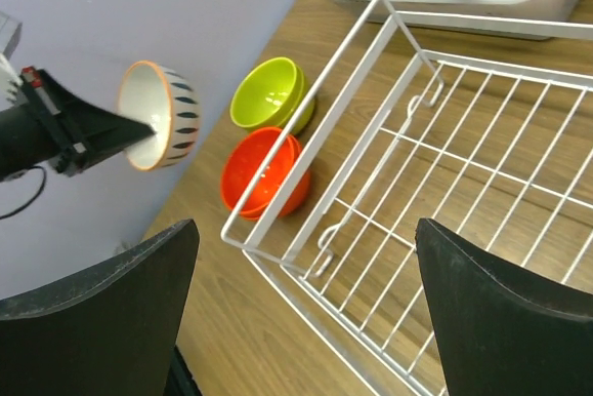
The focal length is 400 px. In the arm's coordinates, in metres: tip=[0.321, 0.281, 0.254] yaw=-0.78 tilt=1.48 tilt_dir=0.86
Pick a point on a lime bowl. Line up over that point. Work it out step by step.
Lime bowl: pixel (269, 92)
Where the gripper would land: (494, 336)
Offset right in the picture ≈ -0.215 m
Offset up in the picture ≈ 0.346 m
Picture right, in the arm's axes = (cos(yaw), sin(yaw)) = (cos(-0.78), sin(-0.78)) = (0.711, -0.703)
Picture up, in the arm's axes = (-sin(yaw), cos(yaw)) = (0.703, 0.711)
Move = offset right * picture right + offset up * picture up = -0.215 * (0.711, -0.703) + 0.346 * (0.703, 0.711) = (0.090, 0.397) m
Target = tip + move = (0.321, 0.281) + (0.090, 0.397) = (0.411, 0.678) m
Distance to move = sqrt(0.090^2 + 0.397^2) = 0.407 m
Lined up already (within 0.02 m)? 0.407 >= 0.02, so no
